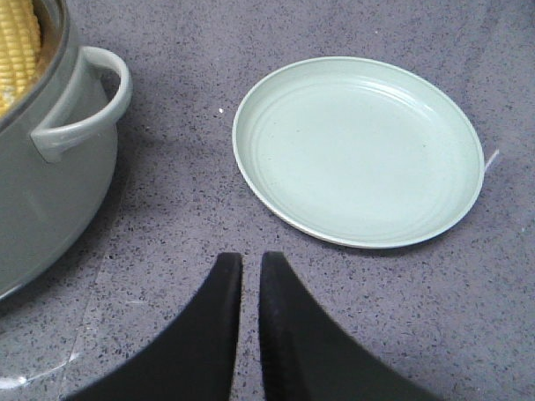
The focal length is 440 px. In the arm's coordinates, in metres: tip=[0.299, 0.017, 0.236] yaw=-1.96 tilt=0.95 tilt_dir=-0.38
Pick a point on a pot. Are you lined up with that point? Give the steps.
Pot: pixel (44, 162)
Where the gripper would land if it went straight down: (252, 285)
Gap right in the picture: about -0.112 m
Gap up in the picture: about 0.097 m
Picture right, in the arm's axes = (cos(yaw), sin(yaw)) = (cos(-1.96), sin(-1.96)) = (-0.379, -0.925)
Picture up, in the arm's axes = (-sin(yaw), cos(yaw)) = (0.925, -0.379)
Move = gap right * picture right + gap up * picture up = -0.112 * (-0.379, -0.925) + 0.097 * (0.925, -0.379) = (0.132, 0.067) m
Goal = tip + move = (0.299, 0.017) + (0.132, 0.067) = (0.431, 0.084) m
Length of the move = sqrt(0.132^2 + 0.067^2) = 0.148 m
Lined up (within 0.02 m)? 0.148 >= 0.02, so no
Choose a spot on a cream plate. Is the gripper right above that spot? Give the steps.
Cream plate: pixel (352, 147)
Where the gripper would land if it went straight down: (252, 285)
Gap right in the picture: about 0.086 m
Gap up in the picture: about 0.185 m
Picture right, in the arm's axes = (cos(yaw), sin(yaw)) = (cos(-1.96), sin(-1.96)) = (-0.379, -0.925)
Picture up, in the arm's axes = (-sin(yaw), cos(yaw)) = (0.925, -0.379)
Move = gap right * picture right + gap up * picture up = 0.086 * (-0.379, -0.925) + 0.185 * (0.925, -0.379) = (0.139, -0.150) m
Goal = tip + move = (0.299, 0.017) + (0.139, -0.150) = (0.438, -0.133) m
Length of the move = sqrt(0.139^2 + (-0.150)^2) = 0.205 m
Lined up (within 0.02 m)? 0.205 >= 0.02, so no
